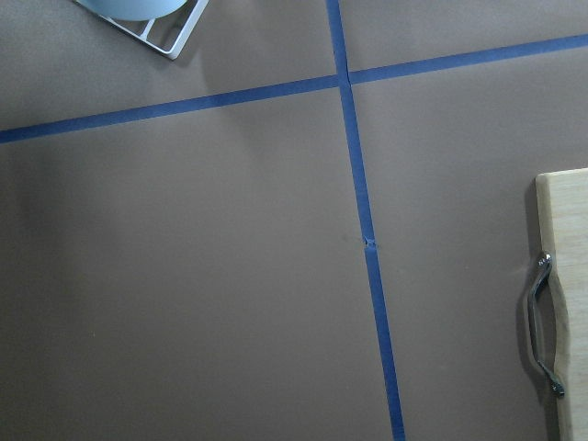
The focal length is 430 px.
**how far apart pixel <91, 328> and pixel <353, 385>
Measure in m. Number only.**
0.219

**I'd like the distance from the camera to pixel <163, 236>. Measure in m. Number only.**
0.346

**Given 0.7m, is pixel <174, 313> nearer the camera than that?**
Yes

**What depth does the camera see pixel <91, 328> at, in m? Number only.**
0.350

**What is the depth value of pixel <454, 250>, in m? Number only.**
0.345

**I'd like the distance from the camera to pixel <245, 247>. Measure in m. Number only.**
0.346

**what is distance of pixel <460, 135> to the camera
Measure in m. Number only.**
0.342

